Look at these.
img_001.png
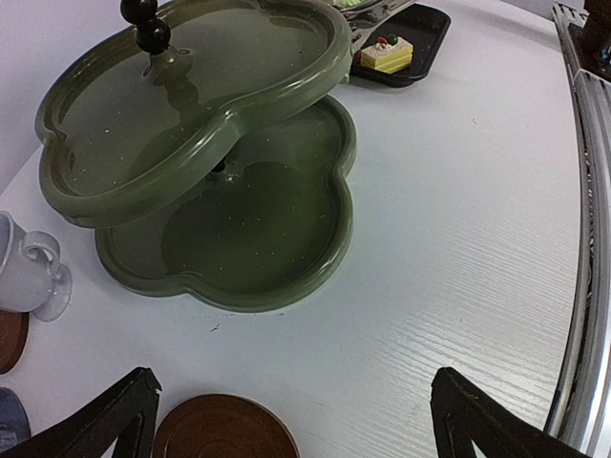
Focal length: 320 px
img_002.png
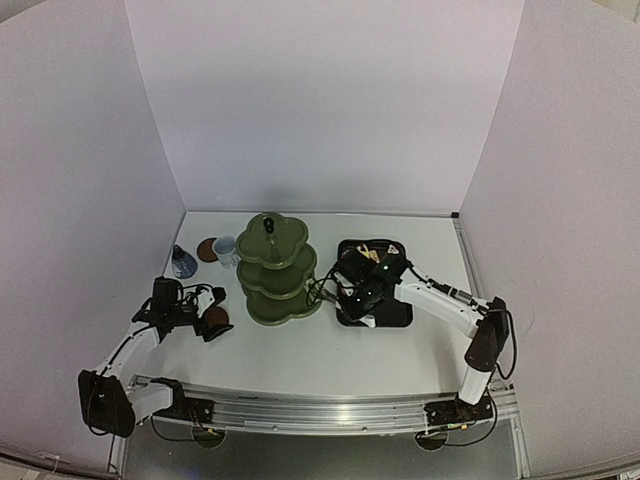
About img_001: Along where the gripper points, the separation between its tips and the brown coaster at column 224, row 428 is 0.051m.
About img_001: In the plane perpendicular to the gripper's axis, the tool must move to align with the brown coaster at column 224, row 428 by 0.050m to the left and 0.126m down.
